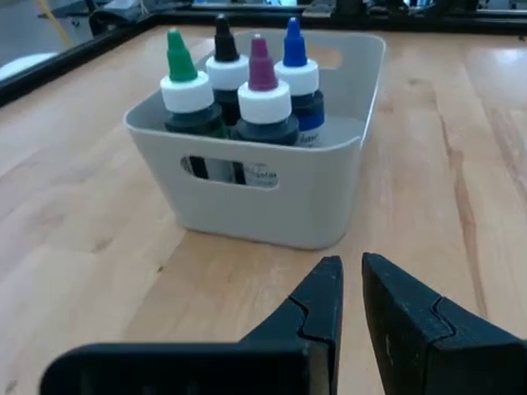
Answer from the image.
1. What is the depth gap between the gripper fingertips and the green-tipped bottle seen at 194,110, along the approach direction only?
11.3 centimetres
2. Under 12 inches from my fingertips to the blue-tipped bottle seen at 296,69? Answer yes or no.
Yes
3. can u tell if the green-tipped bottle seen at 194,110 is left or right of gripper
Left
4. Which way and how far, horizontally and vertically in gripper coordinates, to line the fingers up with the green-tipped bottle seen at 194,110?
Left 8.0 centimetres / up 3.5 centimetres
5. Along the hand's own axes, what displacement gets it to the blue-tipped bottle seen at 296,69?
Left 2.2 centimetres / up 5.7 centimetres / forward 12.8 centimetres
